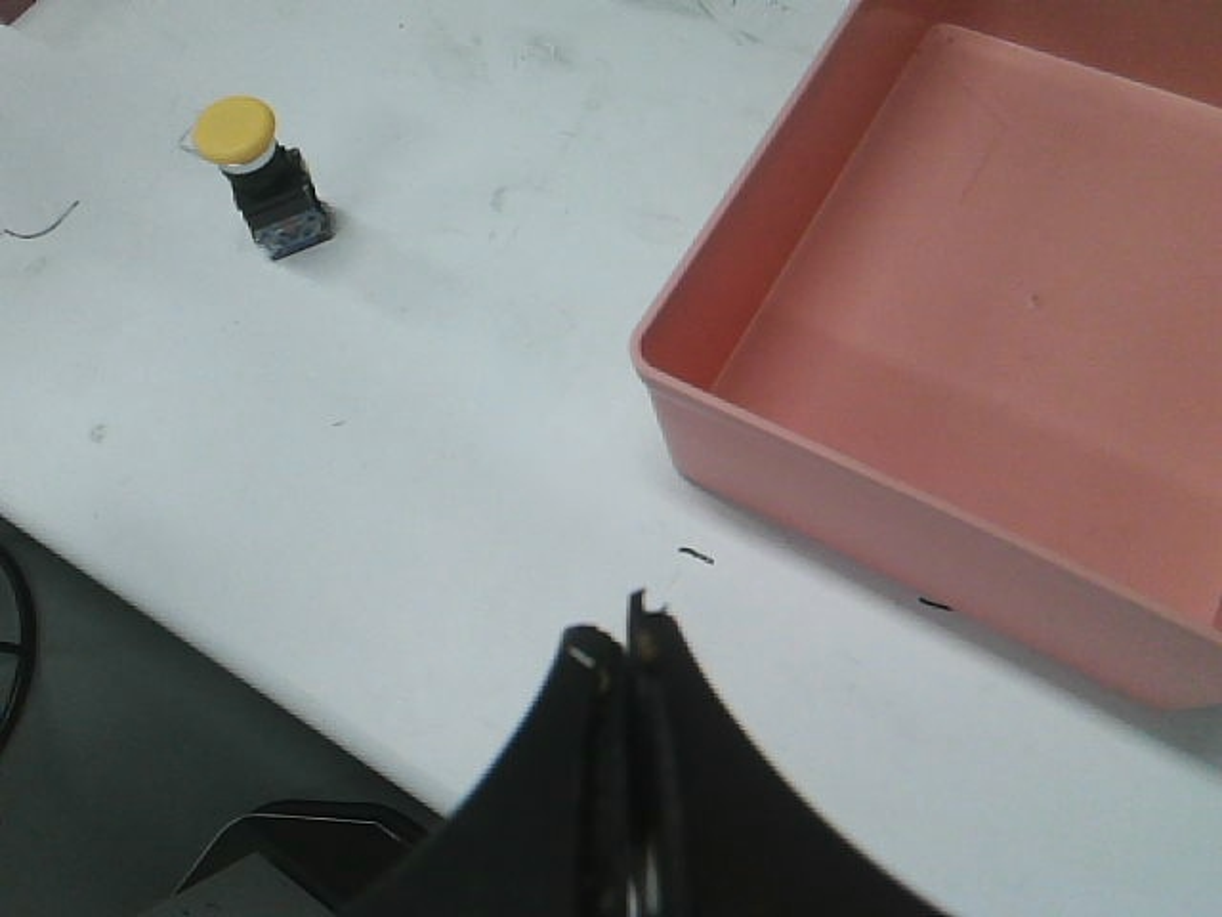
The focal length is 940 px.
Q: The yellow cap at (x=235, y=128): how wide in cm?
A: In reality, the yellow cap at (x=235, y=128) is 4 centimetres wide.
